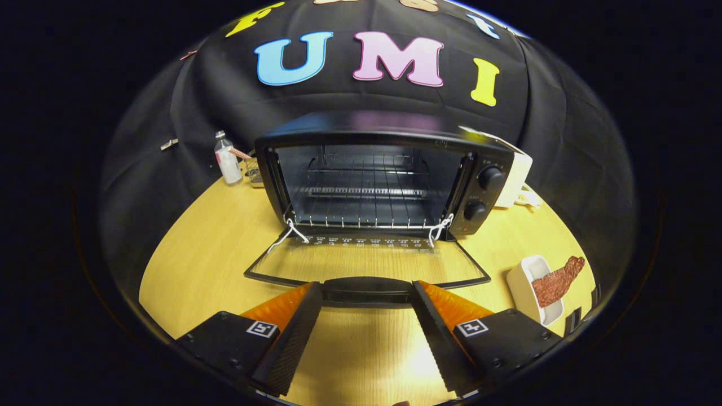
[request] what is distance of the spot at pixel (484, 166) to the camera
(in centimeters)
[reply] 19.2 centimeters.
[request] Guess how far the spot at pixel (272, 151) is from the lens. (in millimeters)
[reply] 183 millimeters.
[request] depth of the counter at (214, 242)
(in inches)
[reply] 10.8 inches.
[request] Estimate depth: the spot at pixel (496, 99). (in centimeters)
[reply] 53.9 centimeters.
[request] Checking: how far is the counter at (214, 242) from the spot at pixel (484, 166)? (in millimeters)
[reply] 485 millimeters.
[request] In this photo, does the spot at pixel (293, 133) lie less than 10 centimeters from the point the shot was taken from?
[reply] Nope.
